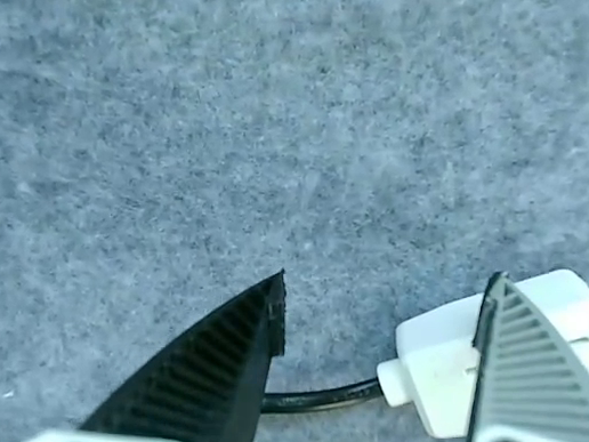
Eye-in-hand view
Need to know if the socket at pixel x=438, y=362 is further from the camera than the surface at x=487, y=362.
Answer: yes
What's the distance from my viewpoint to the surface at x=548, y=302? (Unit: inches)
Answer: roughly 4.7 inches
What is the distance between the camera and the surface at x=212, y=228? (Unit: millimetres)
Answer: roughly 137 millimetres
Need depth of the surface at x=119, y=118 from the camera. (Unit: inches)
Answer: roughly 5.1 inches
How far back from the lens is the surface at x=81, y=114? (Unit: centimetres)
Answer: roughly 13.2 centimetres
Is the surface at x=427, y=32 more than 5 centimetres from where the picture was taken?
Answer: yes
